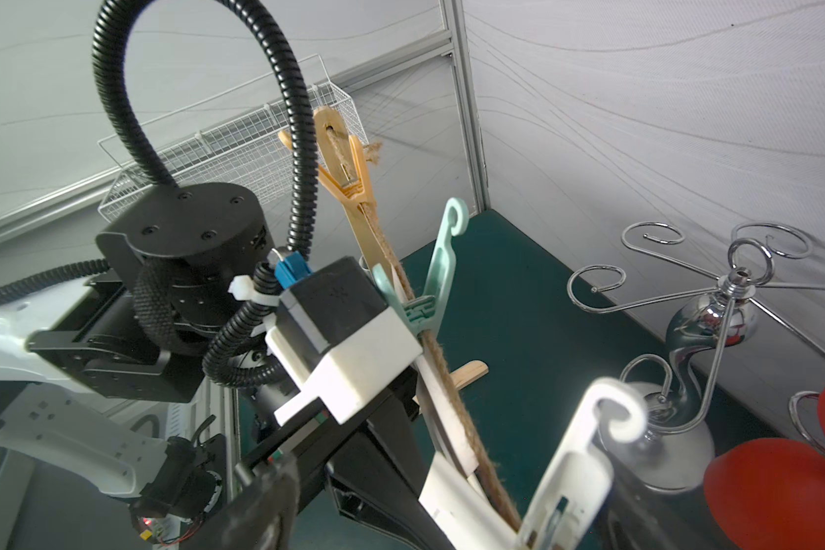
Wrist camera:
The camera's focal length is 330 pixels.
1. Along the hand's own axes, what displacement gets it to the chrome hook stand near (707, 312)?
23.3cm to the right / 6.3cm down / 18.9cm forward
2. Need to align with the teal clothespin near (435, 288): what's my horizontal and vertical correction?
0.3cm to the left / 2.2cm up
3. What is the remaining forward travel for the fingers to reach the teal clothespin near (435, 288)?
6.6cm
